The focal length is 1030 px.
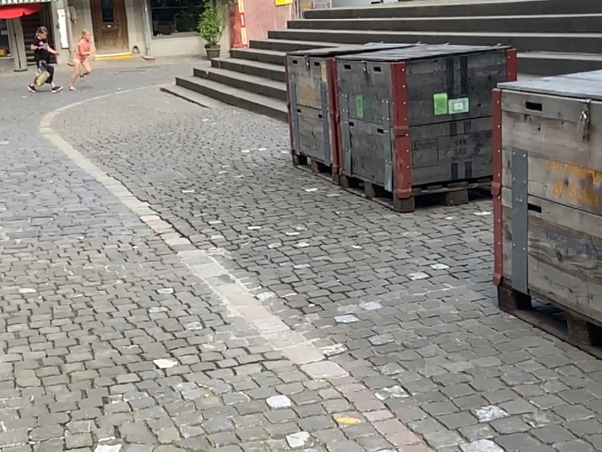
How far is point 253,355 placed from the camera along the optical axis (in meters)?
4.11

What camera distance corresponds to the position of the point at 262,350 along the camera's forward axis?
4164mm

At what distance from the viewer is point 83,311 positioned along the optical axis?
4.78 meters

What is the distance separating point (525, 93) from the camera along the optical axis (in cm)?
407

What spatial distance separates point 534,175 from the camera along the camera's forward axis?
4079mm

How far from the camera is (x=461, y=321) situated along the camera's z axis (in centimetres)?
437

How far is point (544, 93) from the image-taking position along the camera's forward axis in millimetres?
3977

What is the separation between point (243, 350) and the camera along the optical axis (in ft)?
13.7

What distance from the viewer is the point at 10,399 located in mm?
3717
